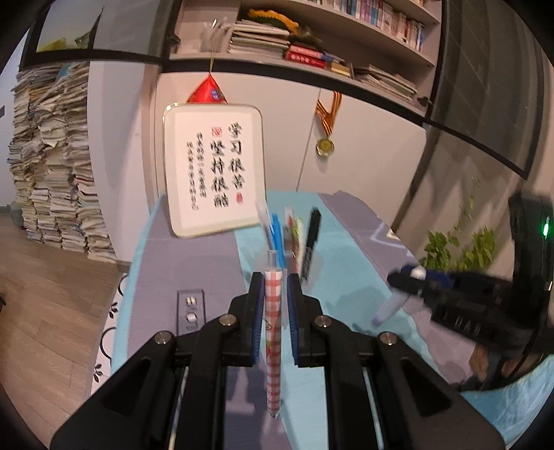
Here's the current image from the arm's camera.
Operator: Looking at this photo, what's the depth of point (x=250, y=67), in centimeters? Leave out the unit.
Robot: 51.7
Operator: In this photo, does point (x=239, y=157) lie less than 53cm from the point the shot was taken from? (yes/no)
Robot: yes
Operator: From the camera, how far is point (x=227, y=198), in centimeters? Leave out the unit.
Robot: 38.5
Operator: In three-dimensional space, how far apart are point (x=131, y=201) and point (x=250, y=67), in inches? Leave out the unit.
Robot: 23.9
